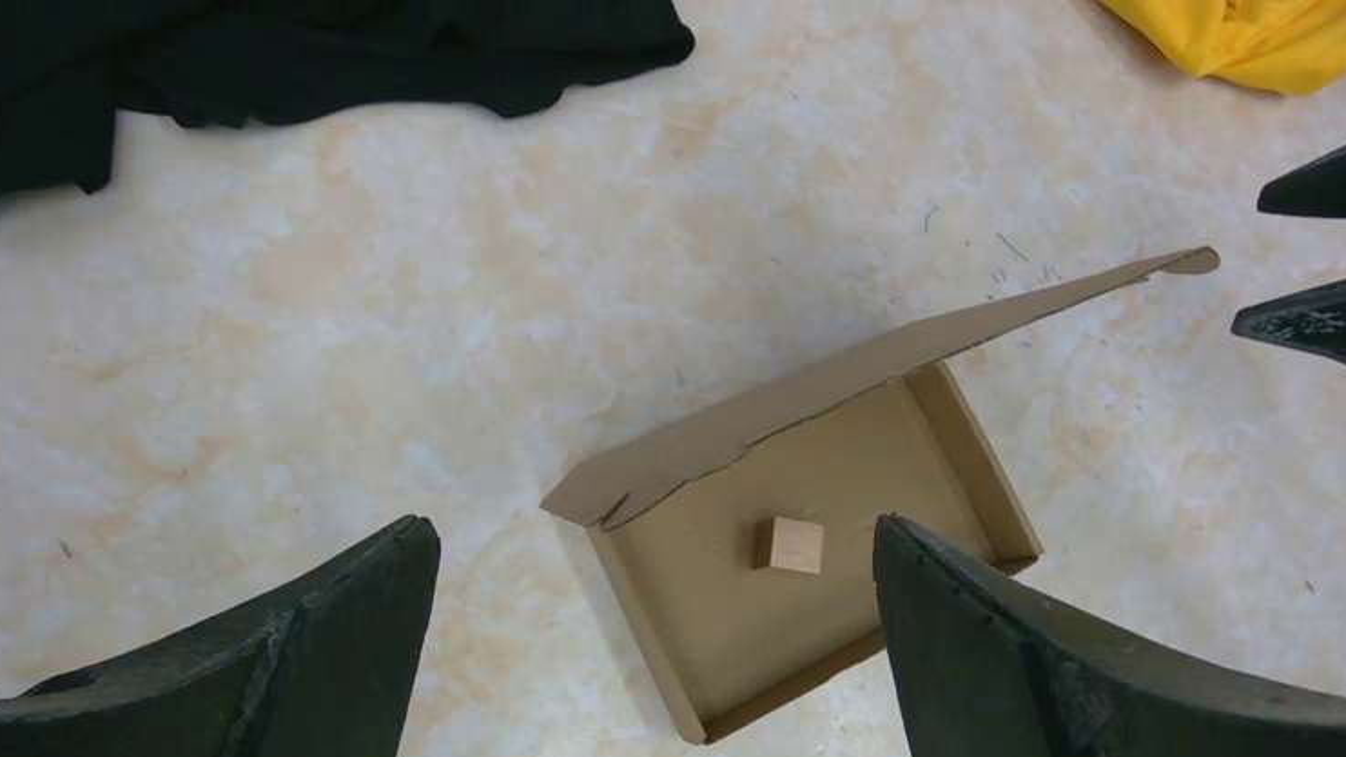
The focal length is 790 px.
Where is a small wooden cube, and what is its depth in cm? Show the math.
Position in the image: (786, 549)
Edges: (755, 542), (820, 548)
Apparent span = √((820 − 755)² + (548 − 542)²) = 65 px
True span ≈ 3.1 cm
Distance from the camera = focal length × true span / apparent span = 790 × 3.1 / 65 = 37.7 cm
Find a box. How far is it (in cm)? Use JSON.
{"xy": [846, 445], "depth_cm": 41.6}
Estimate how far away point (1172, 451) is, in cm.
45.6
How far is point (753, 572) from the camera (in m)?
0.390
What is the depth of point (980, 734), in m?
0.100
